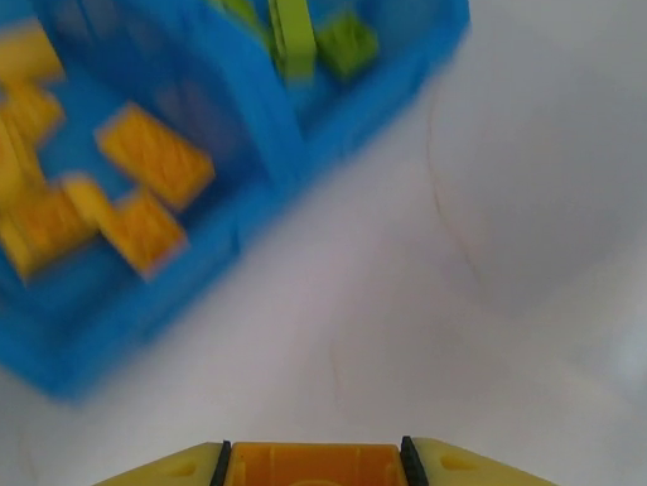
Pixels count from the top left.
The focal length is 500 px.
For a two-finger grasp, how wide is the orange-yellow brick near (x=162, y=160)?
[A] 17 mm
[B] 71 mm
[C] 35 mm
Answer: C
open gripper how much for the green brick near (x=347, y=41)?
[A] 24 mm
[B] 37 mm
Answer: B
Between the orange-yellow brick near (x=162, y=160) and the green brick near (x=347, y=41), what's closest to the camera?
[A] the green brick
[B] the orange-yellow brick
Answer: B
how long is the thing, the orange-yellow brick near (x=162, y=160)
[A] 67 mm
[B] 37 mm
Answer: A
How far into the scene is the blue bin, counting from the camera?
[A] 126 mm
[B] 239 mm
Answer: B
